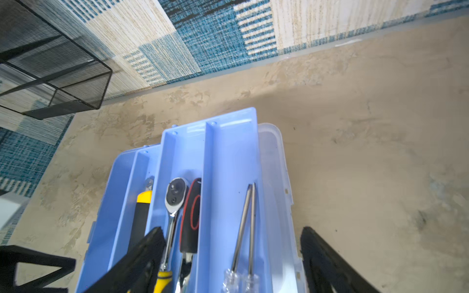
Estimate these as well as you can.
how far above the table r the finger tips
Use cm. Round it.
Around 17 centimeters.
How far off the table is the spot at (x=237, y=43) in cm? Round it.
Around 3 centimeters.
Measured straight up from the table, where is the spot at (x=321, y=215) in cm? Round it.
Around 0 centimeters.
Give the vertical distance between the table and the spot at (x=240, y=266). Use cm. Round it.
Around 11 centimeters.
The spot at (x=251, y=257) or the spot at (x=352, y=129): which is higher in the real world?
The spot at (x=251, y=257).
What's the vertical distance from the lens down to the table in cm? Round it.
Around 27 centimeters.
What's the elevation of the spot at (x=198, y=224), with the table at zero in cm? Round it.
Around 12 centimeters.
